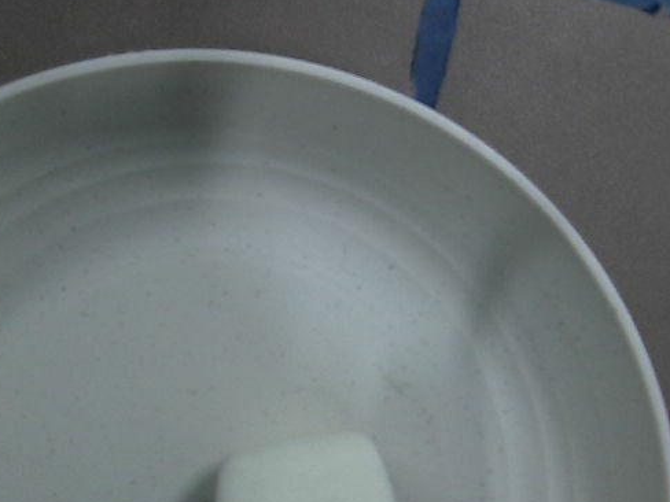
Tell me the distance from the camera to the spot at 65,176. Give it in millimeters. Number only.
=> 149
depth from camera for the spot at 456,228
Give it in millimeters. Number only.
=> 159
How far away from the viewer does the spot at 412,329 sit (millimeters)? Number only.
=> 165
How far is the spot at 343,103 from where the picture was taken (millimeters)? Number only.
=> 148
Estimate depth: the spot at 139,205. Give it in millimeters. Number only.
=> 158
How far away does the spot at 144,206 sit from the point where this was shot (millimeters)? Number only.
=> 158
What's the range from the camera to the spot at 106,482 (millimeters)? Number only.
=> 153
Estimate the true distance between the spot at 456,228 and the spot at 144,206. Give it in millimeters. Number only.
=> 78
